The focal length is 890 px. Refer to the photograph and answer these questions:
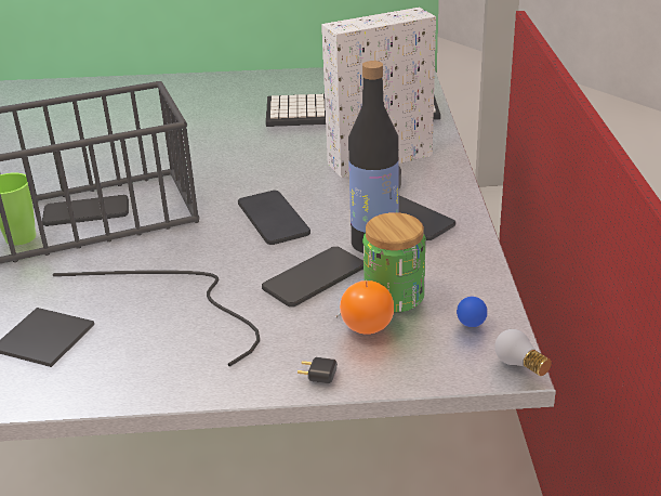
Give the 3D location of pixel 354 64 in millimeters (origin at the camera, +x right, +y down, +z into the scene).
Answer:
(41, -314, 1518)

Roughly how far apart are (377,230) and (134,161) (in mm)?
656

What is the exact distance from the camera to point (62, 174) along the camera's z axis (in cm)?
137.8

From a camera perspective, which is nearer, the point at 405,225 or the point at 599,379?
the point at 405,225

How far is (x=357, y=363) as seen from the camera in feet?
3.882

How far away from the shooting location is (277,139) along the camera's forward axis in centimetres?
176.9

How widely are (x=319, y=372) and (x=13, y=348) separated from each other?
1.393ft

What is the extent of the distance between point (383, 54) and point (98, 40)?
0.807 metres

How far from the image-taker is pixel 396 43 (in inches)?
60.37

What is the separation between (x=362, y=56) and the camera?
151.8cm

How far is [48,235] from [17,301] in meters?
0.185

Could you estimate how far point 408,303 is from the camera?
126.2 cm

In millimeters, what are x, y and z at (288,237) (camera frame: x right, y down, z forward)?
(-68, -17, 1442)

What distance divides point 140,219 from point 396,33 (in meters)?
0.541

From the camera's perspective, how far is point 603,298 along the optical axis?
60.04 inches

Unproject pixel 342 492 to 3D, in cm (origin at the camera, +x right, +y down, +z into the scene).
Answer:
(2.8, 56.8, 208.5)

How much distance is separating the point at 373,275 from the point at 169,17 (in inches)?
40.81

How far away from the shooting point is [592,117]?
154.5 centimetres

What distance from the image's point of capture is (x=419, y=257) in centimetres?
123.3

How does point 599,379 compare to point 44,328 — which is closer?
point 44,328
